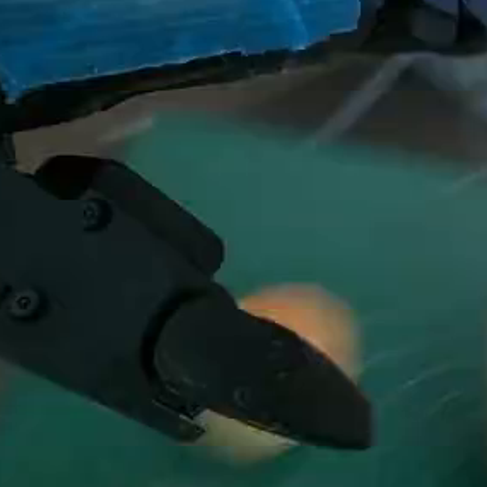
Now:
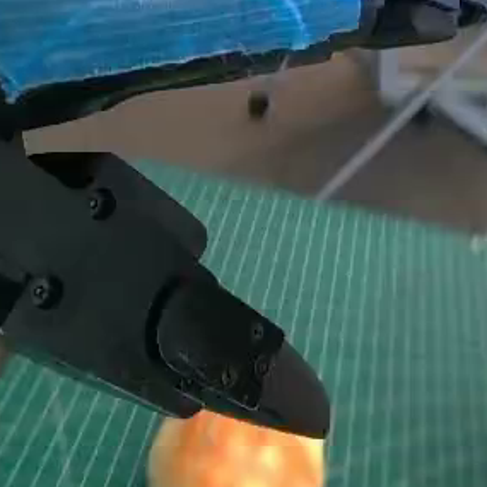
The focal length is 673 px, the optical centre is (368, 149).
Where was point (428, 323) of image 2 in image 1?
[436, 243]
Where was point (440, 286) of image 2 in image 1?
[446, 211]
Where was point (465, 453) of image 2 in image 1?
[473, 350]
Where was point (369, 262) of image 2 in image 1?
[382, 191]
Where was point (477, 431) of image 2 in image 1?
[482, 332]
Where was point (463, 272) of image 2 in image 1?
[467, 199]
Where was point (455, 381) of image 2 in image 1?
[462, 291]
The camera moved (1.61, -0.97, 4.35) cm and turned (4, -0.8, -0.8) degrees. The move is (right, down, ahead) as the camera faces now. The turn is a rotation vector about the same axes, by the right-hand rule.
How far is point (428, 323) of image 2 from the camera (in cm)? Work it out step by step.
Match in image 1: (436, 243)
Lens distortion: small
With the camera's turn undone = (436, 243) rotated by (-4, 0.8, 0.8) degrees = (445, 293)
Parallax in y = 293 - 323 = -30 px
Pixels from centre = 293 - 149 = 144 px
Depth = (focal length · move down - pixels from centre · move ahead) / parallax = (673 · (-0.97) - 144 · 4.35) / (-30) = (-652.81 - 626.4) / (-30) = -1279.21 / (-30) = 42.6 cm
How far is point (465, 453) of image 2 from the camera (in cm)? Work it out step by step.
Match in image 1: (473, 350)
Lens distortion: small
With the camera's turn undone = (473, 350) rotated by (-4, 0.8, 0.8) degrees = (482, 404)
Parallax in y = 404 - 453 = -49 px
Pixels from centre = 404 - 149 = 255 px
Depth = (focal length · move down - pixels from centre · move ahead) / parallax = (673 · (-0.97) - 255 · 4.35) / (-49) = (-652.81 - 1109.25) / (-49) = -1762.06 / (-49) = 36.0 cm
